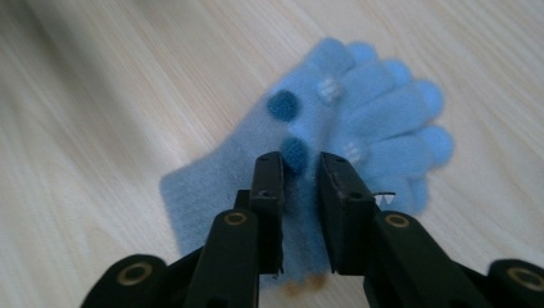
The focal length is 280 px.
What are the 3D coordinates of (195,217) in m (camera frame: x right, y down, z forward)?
(-0.032, 0.027, 0.117)

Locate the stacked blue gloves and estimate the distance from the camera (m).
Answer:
(321, 148), 0.108 m

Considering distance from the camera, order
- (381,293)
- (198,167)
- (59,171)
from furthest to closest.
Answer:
(59,171) > (198,167) > (381,293)

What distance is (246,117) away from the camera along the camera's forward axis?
0.143 meters

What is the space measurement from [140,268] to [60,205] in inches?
4.61

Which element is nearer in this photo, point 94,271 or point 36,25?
point 94,271

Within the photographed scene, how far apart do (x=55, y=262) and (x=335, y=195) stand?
0.143 meters

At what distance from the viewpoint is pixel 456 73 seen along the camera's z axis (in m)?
0.144

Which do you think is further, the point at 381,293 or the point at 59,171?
the point at 59,171

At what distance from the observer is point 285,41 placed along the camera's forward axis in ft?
0.503

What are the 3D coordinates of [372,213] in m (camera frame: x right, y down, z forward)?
(0.026, 0.016, 0.073)

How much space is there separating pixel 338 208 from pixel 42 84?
0.176m

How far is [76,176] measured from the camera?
144 millimetres

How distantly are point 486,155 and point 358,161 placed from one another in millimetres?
74

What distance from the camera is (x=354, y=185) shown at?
80 millimetres

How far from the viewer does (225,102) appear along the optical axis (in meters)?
0.148

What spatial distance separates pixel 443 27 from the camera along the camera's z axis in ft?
0.491

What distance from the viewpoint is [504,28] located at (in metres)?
0.147
